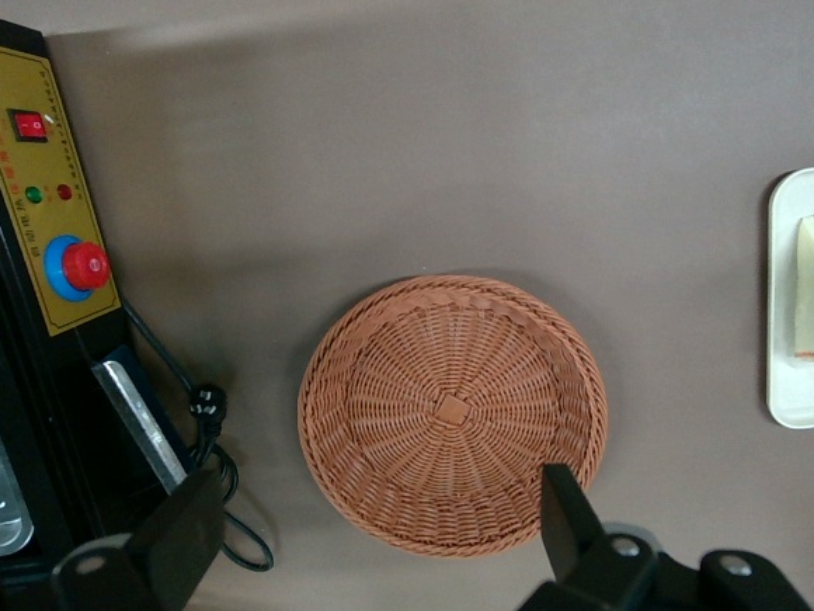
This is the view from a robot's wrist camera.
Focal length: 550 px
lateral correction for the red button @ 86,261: Left
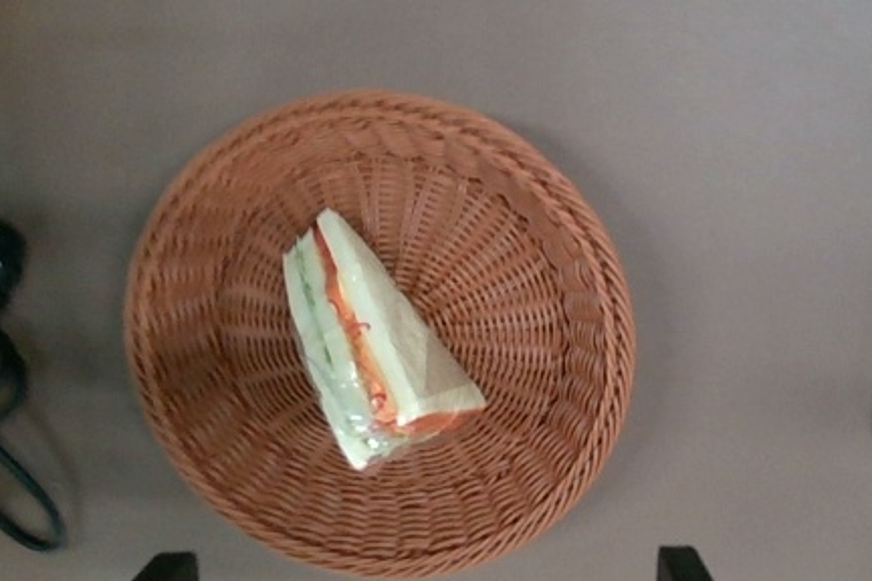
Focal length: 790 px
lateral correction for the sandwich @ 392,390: Left
